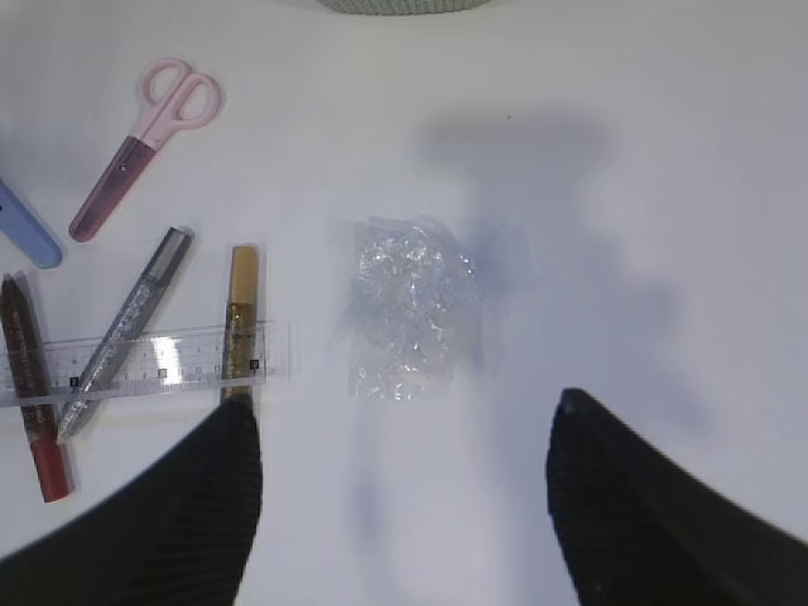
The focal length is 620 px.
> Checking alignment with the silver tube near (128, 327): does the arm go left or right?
left
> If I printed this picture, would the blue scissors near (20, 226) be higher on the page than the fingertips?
yes
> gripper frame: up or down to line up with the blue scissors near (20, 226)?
down
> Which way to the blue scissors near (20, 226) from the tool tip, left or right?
left
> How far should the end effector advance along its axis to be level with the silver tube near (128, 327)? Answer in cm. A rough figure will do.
20 cm
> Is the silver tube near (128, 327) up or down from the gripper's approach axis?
down
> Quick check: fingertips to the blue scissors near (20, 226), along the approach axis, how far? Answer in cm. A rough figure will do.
25 cm
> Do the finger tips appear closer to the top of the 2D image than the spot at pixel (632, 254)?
no
